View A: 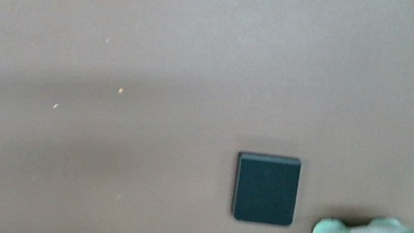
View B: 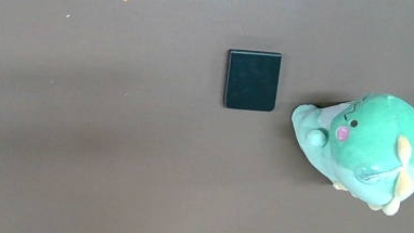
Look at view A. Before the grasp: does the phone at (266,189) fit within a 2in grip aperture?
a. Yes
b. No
b
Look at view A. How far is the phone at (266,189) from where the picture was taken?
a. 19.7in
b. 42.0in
a
